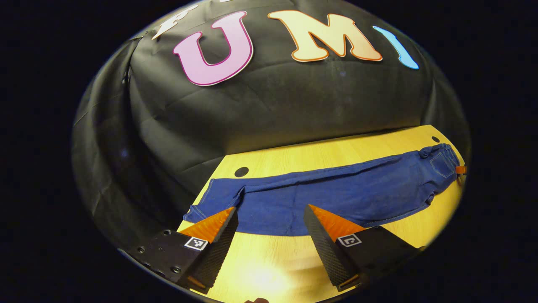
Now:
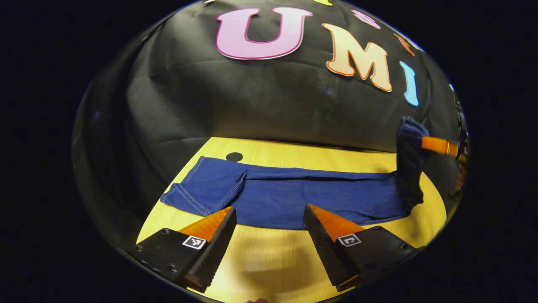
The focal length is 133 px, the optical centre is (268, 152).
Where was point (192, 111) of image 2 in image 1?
[200, 139]
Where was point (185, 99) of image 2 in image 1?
[190, 130]
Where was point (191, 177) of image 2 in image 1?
[205, 198]
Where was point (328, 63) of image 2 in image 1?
[293, 54]
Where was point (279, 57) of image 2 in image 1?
[243, 70]
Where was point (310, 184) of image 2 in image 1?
[306, 190]
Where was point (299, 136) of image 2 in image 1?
[300, 137]
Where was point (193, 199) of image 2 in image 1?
[204, 215]
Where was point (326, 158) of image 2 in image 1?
[332, 154]
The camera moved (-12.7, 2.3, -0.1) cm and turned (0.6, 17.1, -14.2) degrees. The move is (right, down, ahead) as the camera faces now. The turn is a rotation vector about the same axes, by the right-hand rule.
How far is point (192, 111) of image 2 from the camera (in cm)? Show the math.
Match in image 1: (200, 139)
Lens distortion: too large to triangulate
Estimated depth ≈ 40.6 cm
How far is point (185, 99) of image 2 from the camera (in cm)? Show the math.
Match in image 1: (190, 130)
Lens distortion: too large to triangulate
Estimated depth ≈ 37.4 cm
